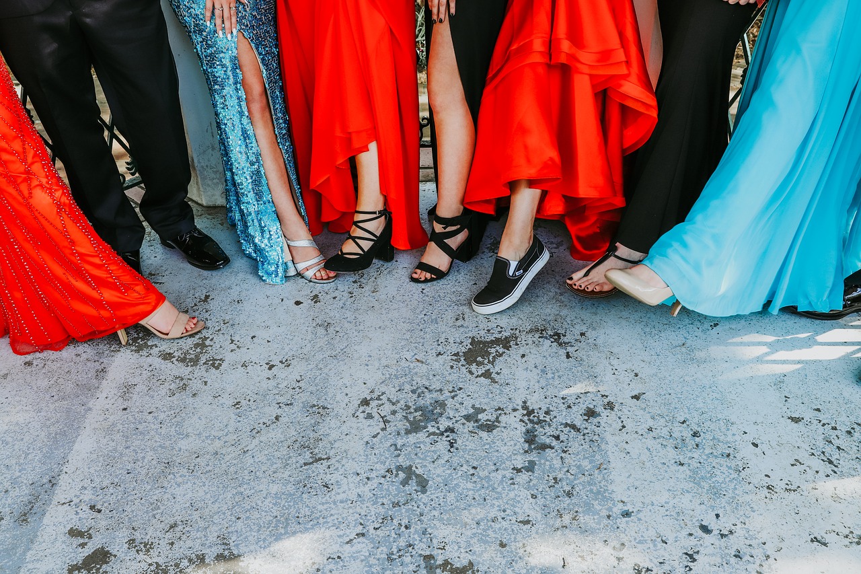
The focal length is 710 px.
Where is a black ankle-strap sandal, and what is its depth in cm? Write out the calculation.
Pixel: (446, 248)
Edge pixels: (425, 282), (468, 210)
Apparent size = √((468 - 425)² + (282 - 210)²) = 84 px
Physical size ≈ 21.5 cm
Distance from the camera = focal length × physical size / apparent size = 710 × 21.5 / 84 = 181.7 cm
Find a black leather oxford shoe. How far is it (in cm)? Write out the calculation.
Pixel: (199, 250)
Edge pixels: (163, 239), (229, 262)
Apparent size = √((229 - 163)² + (262 - 239)²) = 70 px
Physical size ≈ 18.6 cm
Distance from the camera = focal length × physical size / apparent size = 710 × 18.6 / 70 = 188.7 cm
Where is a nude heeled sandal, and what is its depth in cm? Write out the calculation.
Pixel: (174, 328)
Edge pixels: (116, 334), (205, 324)
Apparent size = √((205 - 116)² + (334 - 324)²) = 90 px
Physical size ≈ 20.3 cm
Distance from the camera = focal length × physical size / apparent size = 710 × 20.3 / 90 = 160.1 cm
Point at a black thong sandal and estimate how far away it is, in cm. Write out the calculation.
Pixel: (589, 270)
Edge pixels: (578, 295), (623, 257)
Apparent size = √((623 - 578)² + (295 - 257)²) = 59 px
Physical size ≈ 13.7 cm
Distance from the camera = focal length × physical size / apparent size = 710 × 13.7 / 59 = 164.9 cm
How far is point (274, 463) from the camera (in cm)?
131.3
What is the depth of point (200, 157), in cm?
206.3
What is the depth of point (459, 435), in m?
1.352
